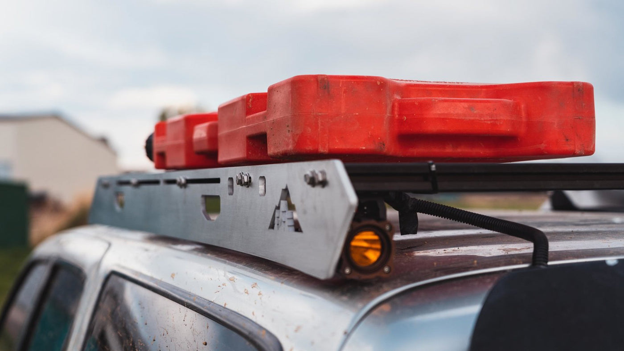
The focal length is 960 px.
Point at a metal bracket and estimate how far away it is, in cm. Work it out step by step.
Position in the image: (239, 210)
Endpoints: (95, 197), (351, 220)
Size in the image = √((351 - 95)² + (220 - 197)²) = 257 px
Actual size ≈ 38.7 cm
Depth = focal length × actual size / size in the image = 960 × 38.7 / 257 = 144.6 cm
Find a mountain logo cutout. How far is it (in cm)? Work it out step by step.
Position in the image: (285, 214)
Endpoints: (284, 188), (285, 230)
Size in the image = √((285 - 284)² + (230 - 188)²) = 42 px
Actual size ≈ 5.9 cm
Depth = focal length × actual size / size in the image = 960 × 5.9 / 42 = 134.9 cm
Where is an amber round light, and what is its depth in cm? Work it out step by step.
Position in the image: (365, 248)
Endpoints: (359, 266), (371, 230)
Size in the image = √((371 - 359)² + (266 - 230)²) = 38 px
Actual size ≈ 4.9 cm
Depth = focal length × actual size / size in the image = 960 × 4.9 / 38 = 123.8 cm
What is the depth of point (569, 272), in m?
1.317
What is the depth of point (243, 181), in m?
1.427
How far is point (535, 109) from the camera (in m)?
1.537
